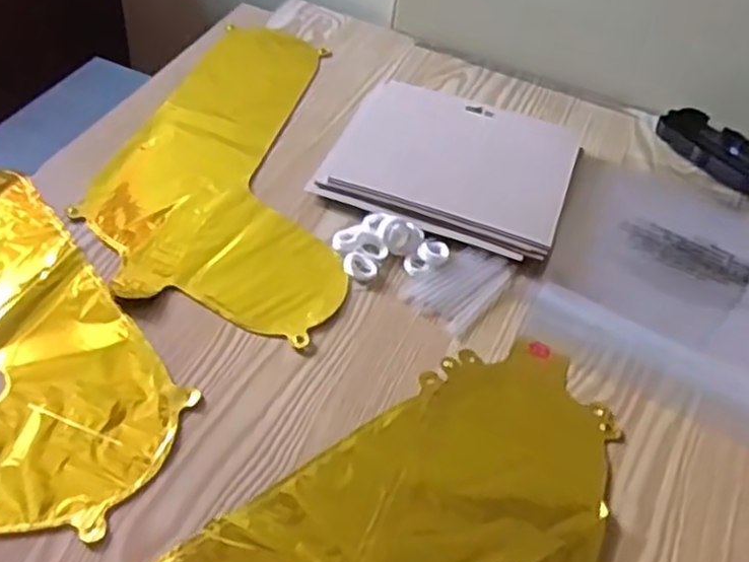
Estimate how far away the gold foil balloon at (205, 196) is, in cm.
69.3
